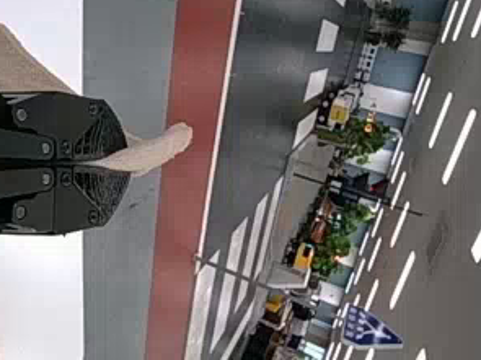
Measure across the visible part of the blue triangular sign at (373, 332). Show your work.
Actual size ≈ 48.2 cm
Edge pixels: (345, 323), (402, 342)
Size in the image = √((402 - 345)² + (342 - 323)²) = 60 px
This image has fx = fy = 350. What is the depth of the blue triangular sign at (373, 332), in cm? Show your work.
Distance from the camera = focal length × actual size / size in the image = 350 × 48.2 / 60 = 281.2 cm
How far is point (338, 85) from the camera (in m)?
10.415
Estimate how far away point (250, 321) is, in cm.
807.4
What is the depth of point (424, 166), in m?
7.947
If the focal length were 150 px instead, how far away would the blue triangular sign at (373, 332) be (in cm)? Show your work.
Distance from the camera = focal length × actual size / size in the image = 150 × 48.2 / 60 = 120.5 cm
